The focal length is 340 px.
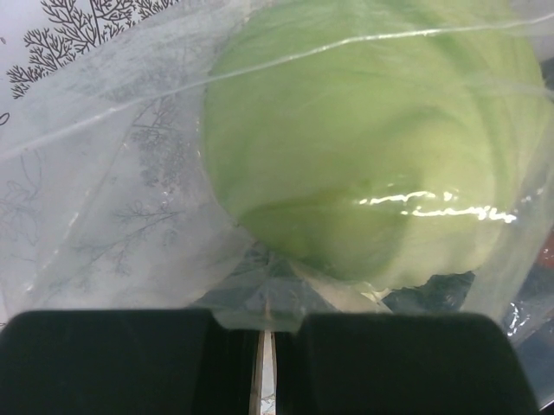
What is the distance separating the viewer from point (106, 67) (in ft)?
0.393

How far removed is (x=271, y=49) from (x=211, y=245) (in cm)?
10.0

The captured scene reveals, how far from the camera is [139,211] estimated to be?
0.154 m

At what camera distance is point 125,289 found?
17.5 centimetres

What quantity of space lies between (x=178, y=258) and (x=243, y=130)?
3.30 inches

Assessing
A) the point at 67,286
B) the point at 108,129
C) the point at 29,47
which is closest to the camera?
the point at 29,47

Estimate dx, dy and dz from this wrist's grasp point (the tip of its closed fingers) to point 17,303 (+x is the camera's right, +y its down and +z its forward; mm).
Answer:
(-119, 27, 11)

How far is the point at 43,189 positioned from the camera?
13.6 centimetres

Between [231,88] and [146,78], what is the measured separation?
0.034 metres

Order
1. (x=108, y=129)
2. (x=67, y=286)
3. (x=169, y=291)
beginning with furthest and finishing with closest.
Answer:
(x=169, y=291) → (x=67, y=286) → (x=108, y=129)

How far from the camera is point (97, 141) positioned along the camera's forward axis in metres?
0.132

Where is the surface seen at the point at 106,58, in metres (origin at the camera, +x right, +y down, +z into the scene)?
(-0.057, -0.054, 0.118)

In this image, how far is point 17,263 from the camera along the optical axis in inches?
5.87

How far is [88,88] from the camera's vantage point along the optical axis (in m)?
0.122

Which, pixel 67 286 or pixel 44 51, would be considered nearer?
pixel 44 51

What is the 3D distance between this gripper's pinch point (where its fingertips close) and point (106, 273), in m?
0.082

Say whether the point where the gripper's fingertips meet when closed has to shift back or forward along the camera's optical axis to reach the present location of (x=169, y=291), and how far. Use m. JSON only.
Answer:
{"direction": "forward", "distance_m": 0.037}

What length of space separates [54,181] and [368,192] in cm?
12.6

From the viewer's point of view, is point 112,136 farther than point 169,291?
No

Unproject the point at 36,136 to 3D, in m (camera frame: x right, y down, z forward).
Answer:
(-0.087, -0.028, 0.125)

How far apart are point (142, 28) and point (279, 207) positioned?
0.266 ft

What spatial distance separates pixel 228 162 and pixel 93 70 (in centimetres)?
5.7

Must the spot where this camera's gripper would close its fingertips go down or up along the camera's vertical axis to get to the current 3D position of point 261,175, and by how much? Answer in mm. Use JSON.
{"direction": "up", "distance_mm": 31}

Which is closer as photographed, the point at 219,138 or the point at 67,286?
the point at 219,138

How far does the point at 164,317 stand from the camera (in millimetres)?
33

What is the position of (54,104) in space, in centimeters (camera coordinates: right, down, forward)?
(-7.7, -3.8, 12.1)

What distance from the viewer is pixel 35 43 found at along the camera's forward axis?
0.360ft
